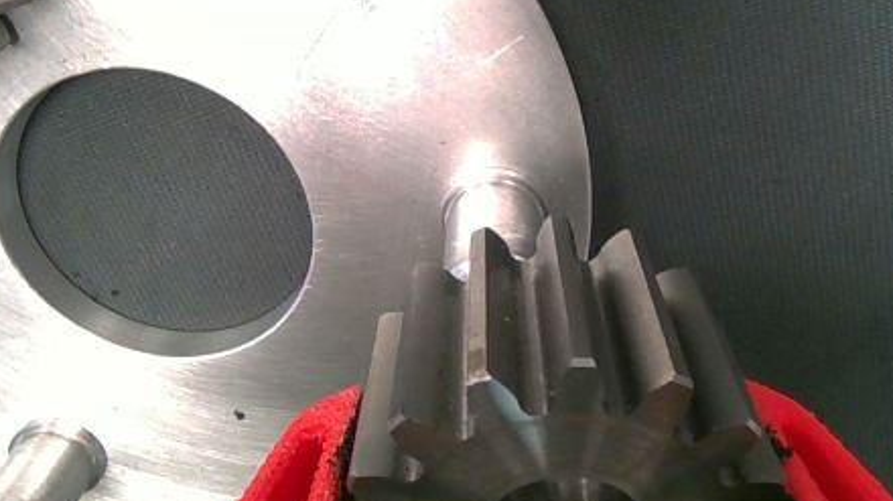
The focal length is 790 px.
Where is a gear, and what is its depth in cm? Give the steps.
Position in the image: (557, 475)
Edge pixels: (356, 437), (766, 437)
Size in pixels = 766 - 356 = 410 px
Physical size ≈ 3.9 cm
Depth = focal length * physical size / size in pixels = 790 * 3.9 / 410 = 7.5 cm
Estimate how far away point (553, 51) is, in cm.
11.2
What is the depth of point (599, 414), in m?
0.07
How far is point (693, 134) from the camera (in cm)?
12.4
